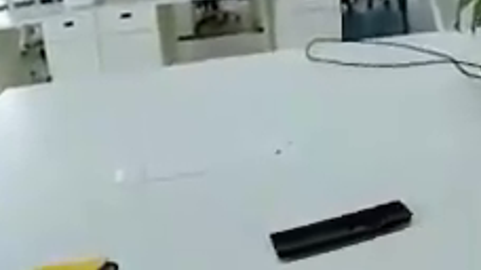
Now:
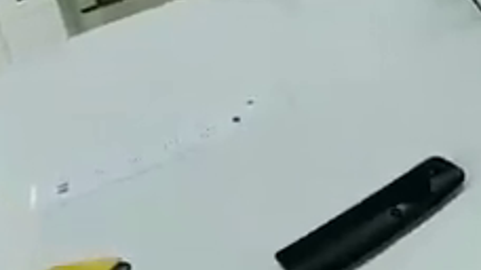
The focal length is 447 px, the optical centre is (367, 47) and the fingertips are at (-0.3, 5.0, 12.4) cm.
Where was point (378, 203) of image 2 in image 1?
[348, 220]
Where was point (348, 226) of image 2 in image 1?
[322, 228]
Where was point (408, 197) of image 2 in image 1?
[367, 221]
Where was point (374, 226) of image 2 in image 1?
[337, 232]
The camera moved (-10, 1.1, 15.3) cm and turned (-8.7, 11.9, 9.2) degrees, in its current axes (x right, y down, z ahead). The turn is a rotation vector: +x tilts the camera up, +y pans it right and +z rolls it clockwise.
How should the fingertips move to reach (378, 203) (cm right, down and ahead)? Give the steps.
In image 1: (348, 220)
Lens distortion: small
Corrected for the turn = (348, 220) rotated by (8.7, -11.9, -9.2) degrees = (279, 157)
Parallax in x = 279 - 378 = -99 px
Pixels from centre = 279 - 367 = -88 px
Depth = (focal length × move right - pixels from centre × move ahead) / parallax = (447 × (-10) - (-88) × 15.3) / (-99) = (-4470 - (-1346.4)) / (-99) = -3123.6 / (-99) = 31.6 cm
Right of the camera ≈ 0.9 cm
Down from the camera ≈ 11.5 cm
Offset = (right, down, depth) - fingertips = (0.9, 11.5, 31.6) - (-0.3, 5.0, 12.4) = (1.2, 6.5, 19.2) cm
Between the fingers? no
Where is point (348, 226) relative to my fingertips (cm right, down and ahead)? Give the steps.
In image 1: (322, 228)
Lens distortion: significant, but it mostly cancels in the depth
Corrected for the turn = (322, 228) rotated by (8.7, -11.9, -9.2) degrees = (254, 170)
Parallax in x = 254 - 348 = -94 px
Pixels from centre = 254 - 367 = -113 px
Depth = (focal length × move right - pixels from centre × move ahead) / parallax = (447 × (-10) - (-113) × 15.3) / (-94) = (-4470 - (-1728.9)) / (-94) = -2741.1 / (-94) = 29.2 cm
Right of the camera ≈ -1.3 cm
Down from the camera ≈ 12.3 cm
Offset = (right, down, depth) - fingertips = (-1.3, 12.3, 29.2) - (-0.3, 5.0, 12.4) = (-1.0, 7.3, 16.8) cm
Between the fingers? no
